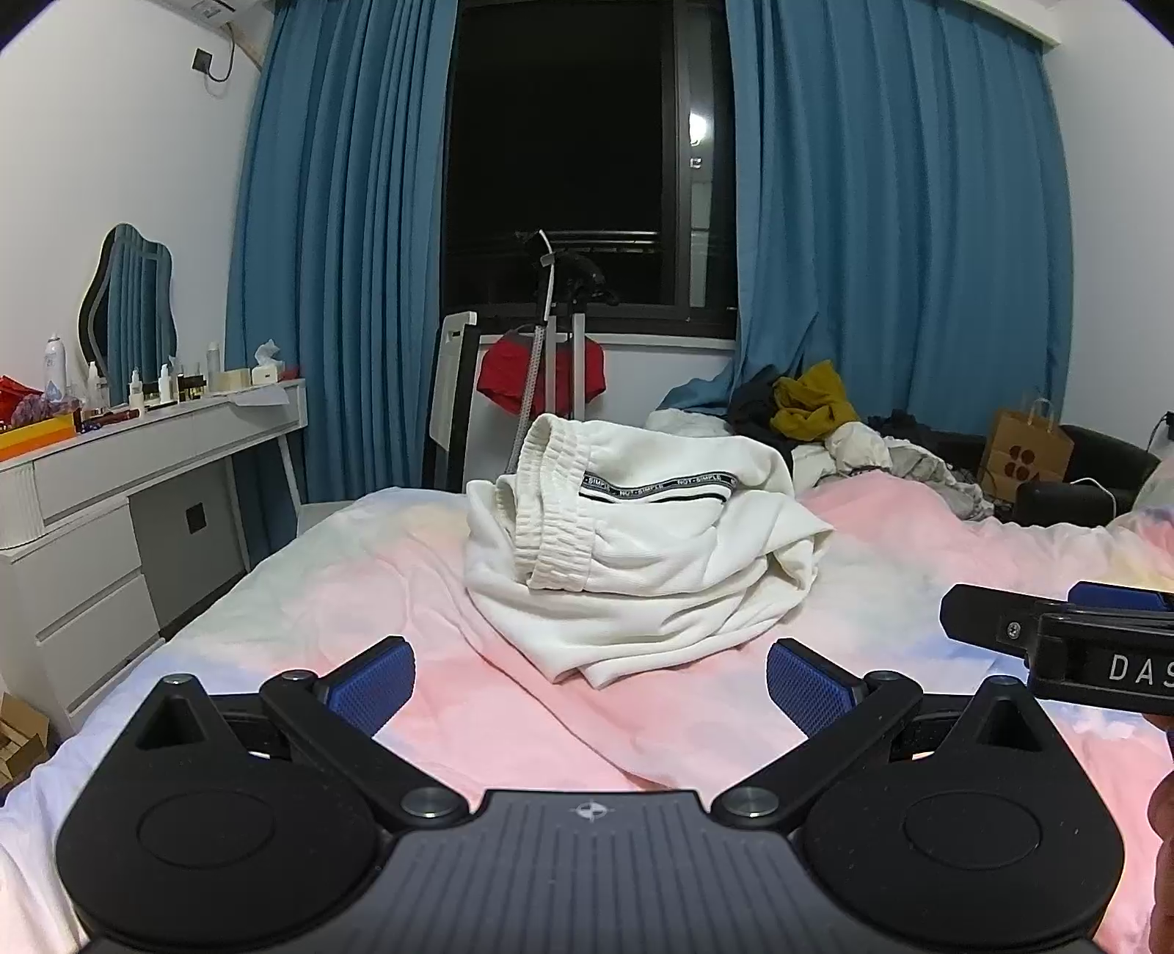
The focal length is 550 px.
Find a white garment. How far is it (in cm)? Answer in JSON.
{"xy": [629, 551], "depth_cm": 42.6}
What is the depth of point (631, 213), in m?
1.657
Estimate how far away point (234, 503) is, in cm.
181.8
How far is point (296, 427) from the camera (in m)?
1.645
